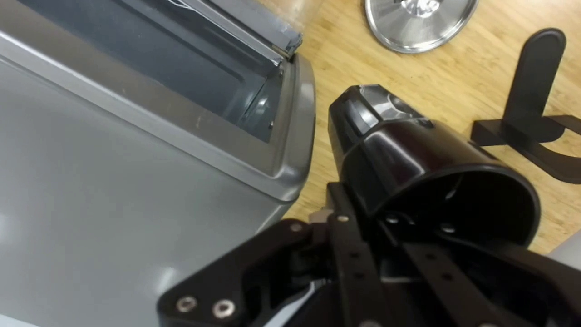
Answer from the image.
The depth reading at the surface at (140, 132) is 16 centimeters.
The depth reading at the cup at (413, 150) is 13 centimeters.
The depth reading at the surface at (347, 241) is 11 centimeters.
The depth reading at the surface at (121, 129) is 16 centimeters.
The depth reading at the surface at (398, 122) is 15 centimeters.
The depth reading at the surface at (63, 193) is 18 centimeters.
